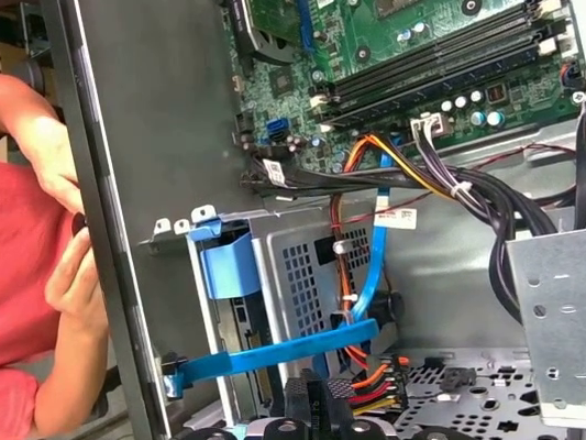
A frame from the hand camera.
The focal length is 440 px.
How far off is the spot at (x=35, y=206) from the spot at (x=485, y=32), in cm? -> My estimate is 72.6cm.
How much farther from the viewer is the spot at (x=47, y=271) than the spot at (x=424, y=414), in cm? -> 48.3cm behind.
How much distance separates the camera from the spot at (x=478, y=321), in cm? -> Roughly 30.6cm.
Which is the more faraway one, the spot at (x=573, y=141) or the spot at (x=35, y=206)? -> Looks like the spot at (x=35, y=206).
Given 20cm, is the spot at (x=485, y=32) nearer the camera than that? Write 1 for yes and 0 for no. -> 0
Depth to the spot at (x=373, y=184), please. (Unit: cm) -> It's roughly 26.3cm from the lens.
